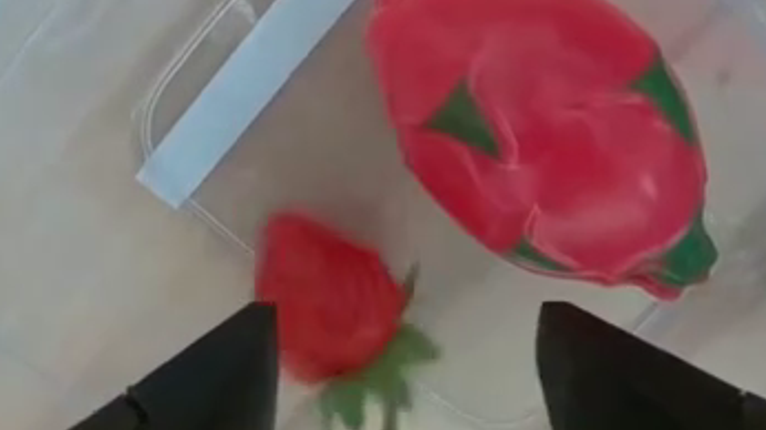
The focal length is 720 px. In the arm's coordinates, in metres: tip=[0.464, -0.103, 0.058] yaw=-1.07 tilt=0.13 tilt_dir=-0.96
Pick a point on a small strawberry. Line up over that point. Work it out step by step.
Small strawberry: pixel (328, 302)
Spot straight below the gripper: (361, 217)
Error right in the image ≈ -0.009 m
Error up in the image ≈ -0.013 m
Image right, in the arm's axes = (cos(yaw), sin(yaw)) = (cos(-1.07), sin(-1.07)) = (0.480, -0.877)
Image up, in the arm's axes = (-sin(yaw), cos(yaw)) = (0.877, 0.480)
Move = error right * image right + error up * image up = -0.009 * (0.480, -0.877) + (-0.013) * (0.877, 0.480) = (-0.016, 0.002) m
Goal = tip + move = (0.464, -0.103) + (-0.016, 0.002) = (0.448, -0.101) m
Length of the move = sqrt((-0.016)^2 + 0.002^2) = 0.016 m
Lined up before moving (within 0.02 m)? 0.016 < 0.02, so yes
